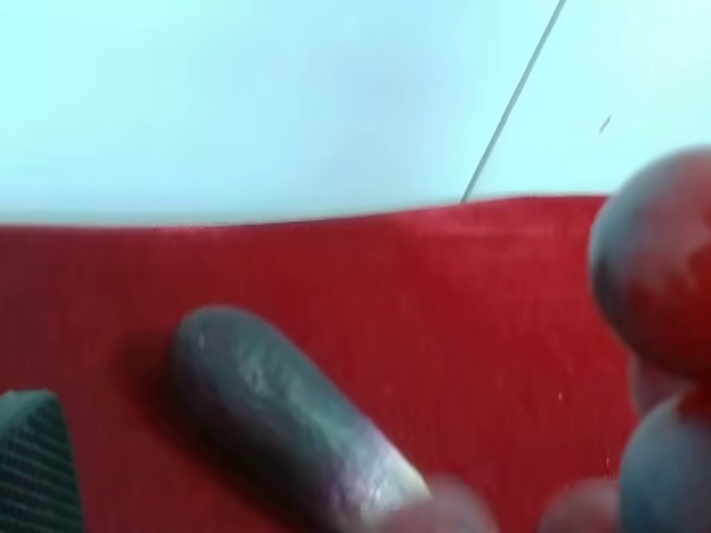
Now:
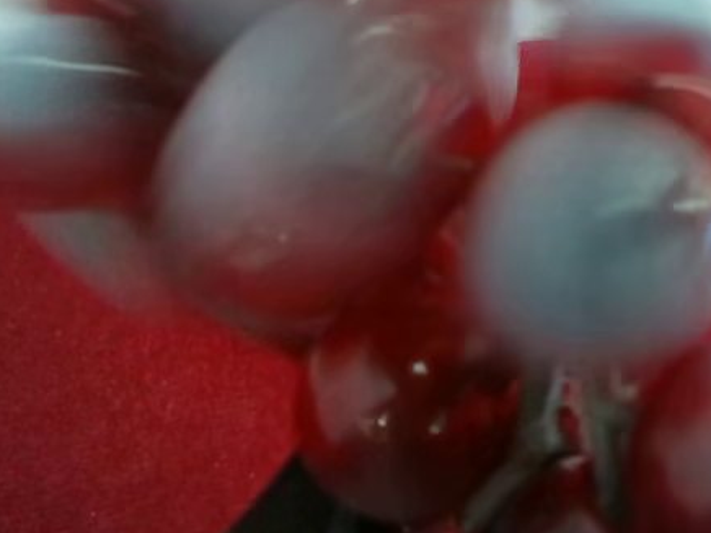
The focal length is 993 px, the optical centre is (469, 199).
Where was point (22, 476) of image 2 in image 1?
out of view
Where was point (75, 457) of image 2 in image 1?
out of view
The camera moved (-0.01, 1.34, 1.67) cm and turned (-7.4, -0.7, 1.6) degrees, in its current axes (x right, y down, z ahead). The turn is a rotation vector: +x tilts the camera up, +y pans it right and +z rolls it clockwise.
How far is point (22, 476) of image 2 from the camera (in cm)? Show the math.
In image 1: out of view, so can't triangulate
Depth ≈ 30.9 cm
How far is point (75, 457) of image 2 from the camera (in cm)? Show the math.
In image 1: out of view, so can't triangulate
Depth ≈ 31.9 cm
